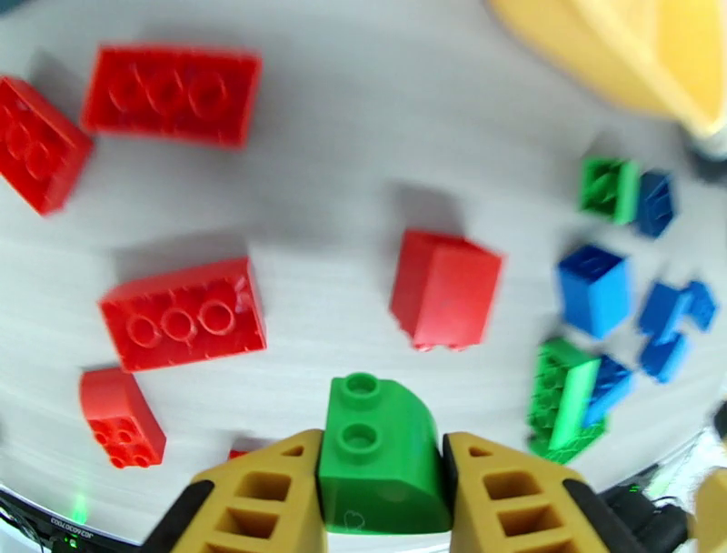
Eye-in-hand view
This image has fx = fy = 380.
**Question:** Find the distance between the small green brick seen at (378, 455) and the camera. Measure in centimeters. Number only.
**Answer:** 6.9

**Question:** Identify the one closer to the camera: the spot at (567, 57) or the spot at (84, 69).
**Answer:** spot at (84, 69)

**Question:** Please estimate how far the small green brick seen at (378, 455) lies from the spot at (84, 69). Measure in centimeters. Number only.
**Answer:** 17.2

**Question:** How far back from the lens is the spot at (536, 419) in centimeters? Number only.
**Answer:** 21.5

